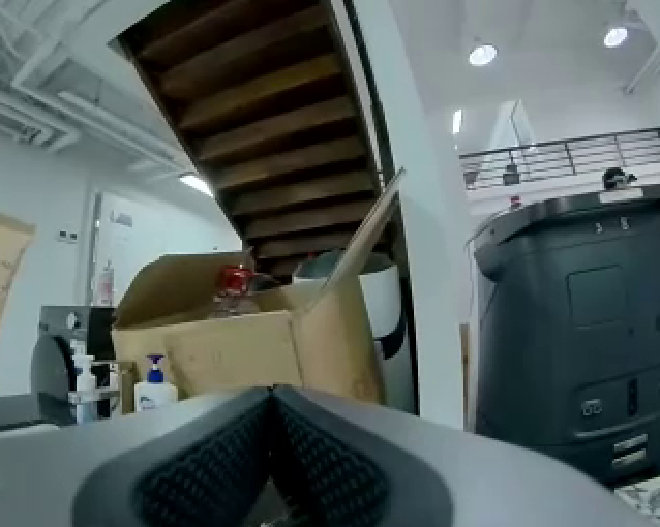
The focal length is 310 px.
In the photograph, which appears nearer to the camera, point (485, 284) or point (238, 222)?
point (485, 284)

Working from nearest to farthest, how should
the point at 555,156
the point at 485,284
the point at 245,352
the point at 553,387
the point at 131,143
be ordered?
the point at 245,352, the point at 553,387, the point at 485,284, the point at 131,143, the point at 555,156

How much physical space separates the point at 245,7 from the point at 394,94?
3.976 feet

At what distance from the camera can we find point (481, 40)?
13.893 feet

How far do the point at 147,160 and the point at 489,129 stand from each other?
5837 millimetres

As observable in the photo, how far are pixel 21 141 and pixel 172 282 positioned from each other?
98.53 inches

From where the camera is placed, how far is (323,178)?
221.3 cm

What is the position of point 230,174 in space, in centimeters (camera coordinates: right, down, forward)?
(-73.1, -66.4, 218.7)

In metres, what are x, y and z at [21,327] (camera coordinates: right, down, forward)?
(-2.338, 0.556, 1.714)

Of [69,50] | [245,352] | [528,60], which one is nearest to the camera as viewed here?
[245,352]

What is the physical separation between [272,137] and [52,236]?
6.726 feet

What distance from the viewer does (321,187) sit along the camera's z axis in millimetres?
2213

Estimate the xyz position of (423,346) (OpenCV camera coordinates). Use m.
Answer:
(0.201, 0.177, 0.666)

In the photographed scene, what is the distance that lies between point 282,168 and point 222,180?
50.1cm

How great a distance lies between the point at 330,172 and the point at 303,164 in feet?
0.765

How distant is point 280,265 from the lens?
2.793 metres

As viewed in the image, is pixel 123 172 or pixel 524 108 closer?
pixel 123 172

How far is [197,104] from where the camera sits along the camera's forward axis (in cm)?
179.2

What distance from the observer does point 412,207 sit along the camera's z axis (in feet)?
2.318

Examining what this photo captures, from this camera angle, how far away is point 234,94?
1714 millimetres

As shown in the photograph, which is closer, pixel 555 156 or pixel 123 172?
pixel 123 172

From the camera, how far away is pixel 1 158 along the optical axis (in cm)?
156.4

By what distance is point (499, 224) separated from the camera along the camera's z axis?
780 mm
